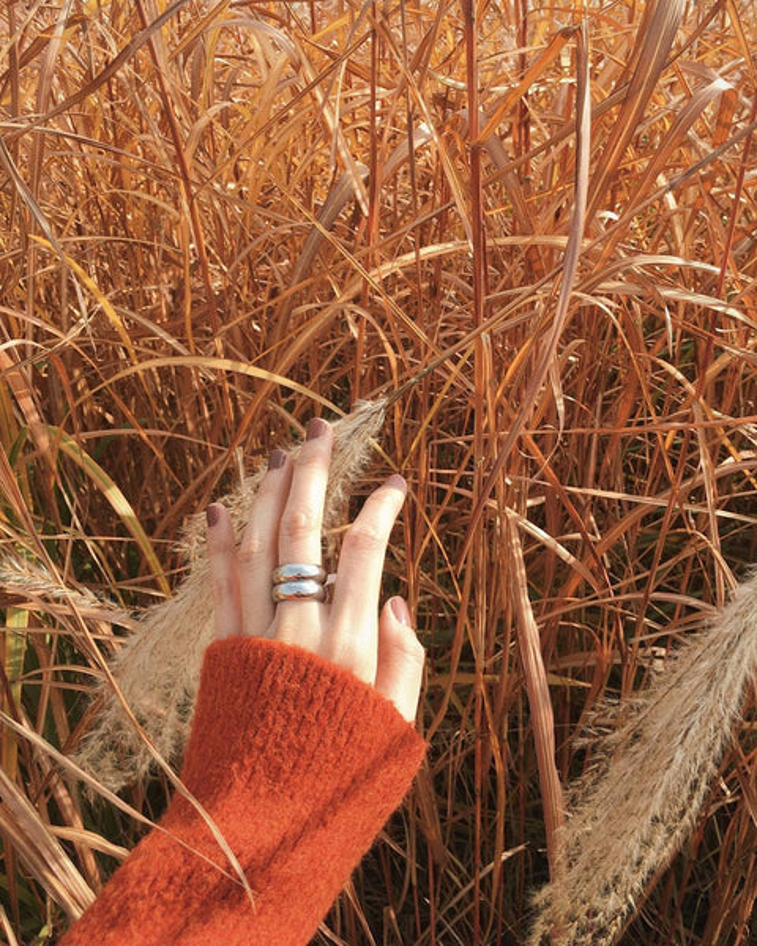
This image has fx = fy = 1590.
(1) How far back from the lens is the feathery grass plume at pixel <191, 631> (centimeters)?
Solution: Approx. 78.5 cm
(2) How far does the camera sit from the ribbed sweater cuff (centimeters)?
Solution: Approx. 74.2 cm
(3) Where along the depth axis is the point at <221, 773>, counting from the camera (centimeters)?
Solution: Approx. 74.0 cm
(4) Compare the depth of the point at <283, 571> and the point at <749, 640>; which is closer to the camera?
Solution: The point at <749, 640>
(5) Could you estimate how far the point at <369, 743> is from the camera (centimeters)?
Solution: Approx. 74.5 cm
